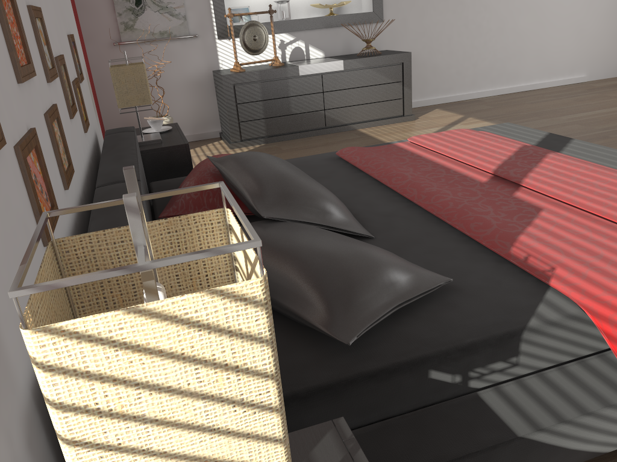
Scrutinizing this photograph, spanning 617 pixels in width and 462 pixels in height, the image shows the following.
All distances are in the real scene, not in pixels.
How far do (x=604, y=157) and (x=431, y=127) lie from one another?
7.60 feet

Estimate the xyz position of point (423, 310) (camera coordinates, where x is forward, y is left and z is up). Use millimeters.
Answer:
(1344, -290, -199)

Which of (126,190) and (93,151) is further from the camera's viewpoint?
(93,151)

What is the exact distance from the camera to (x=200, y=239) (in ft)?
1.89

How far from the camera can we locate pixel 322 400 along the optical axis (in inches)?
43.6

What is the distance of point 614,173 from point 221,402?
6.64ft

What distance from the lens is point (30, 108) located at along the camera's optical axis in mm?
1185

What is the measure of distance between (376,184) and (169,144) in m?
1.23

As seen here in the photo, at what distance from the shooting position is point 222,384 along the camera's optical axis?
0.43 m

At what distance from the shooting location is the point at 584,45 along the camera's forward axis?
5924 millimetres

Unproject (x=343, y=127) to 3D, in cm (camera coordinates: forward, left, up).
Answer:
(475, -31, 92)

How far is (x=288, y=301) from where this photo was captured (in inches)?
50.5

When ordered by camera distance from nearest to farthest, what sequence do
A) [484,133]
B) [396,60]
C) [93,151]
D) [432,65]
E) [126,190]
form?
[126,190]
[93,151]
[484,133]
[396,60]
[432,65]

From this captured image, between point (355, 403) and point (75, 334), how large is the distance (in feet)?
2.79

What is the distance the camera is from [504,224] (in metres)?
1.71

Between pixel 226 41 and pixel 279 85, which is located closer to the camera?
pixel 279 85

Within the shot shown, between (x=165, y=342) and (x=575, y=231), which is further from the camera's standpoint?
(x=575, y=231)

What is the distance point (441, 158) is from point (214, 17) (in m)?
3.00

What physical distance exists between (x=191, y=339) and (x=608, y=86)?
253 inches

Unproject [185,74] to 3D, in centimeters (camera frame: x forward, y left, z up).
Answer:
(474, 109, 139)

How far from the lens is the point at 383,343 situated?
1.23 metres

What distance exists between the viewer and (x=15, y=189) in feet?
3.03

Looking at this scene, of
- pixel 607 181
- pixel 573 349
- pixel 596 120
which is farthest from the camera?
pixel 596 120
